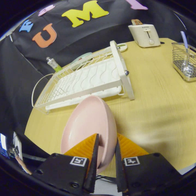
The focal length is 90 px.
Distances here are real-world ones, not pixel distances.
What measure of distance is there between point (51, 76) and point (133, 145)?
3.734 feet

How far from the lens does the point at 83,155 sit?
76 millimetres

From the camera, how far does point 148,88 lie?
216 mm

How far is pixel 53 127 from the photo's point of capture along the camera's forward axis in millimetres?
303

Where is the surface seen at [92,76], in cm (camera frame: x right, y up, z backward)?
(-2.6, 10.4, -35.9)

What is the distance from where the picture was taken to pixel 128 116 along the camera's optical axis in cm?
19.0

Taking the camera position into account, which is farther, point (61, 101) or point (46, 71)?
point (46, 71)

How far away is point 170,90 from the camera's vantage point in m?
0.174

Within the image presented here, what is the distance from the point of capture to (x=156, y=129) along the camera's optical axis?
138mm

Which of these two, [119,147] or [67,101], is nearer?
[119,147]

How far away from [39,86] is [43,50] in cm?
48.5

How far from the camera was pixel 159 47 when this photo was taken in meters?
0.312

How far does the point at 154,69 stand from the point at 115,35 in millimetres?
569

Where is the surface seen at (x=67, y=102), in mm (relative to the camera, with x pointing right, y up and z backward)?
(-111, -19, -300)

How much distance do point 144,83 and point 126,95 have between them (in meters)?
0.074

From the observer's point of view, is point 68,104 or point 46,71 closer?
point 68,104

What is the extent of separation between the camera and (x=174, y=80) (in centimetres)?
18.2
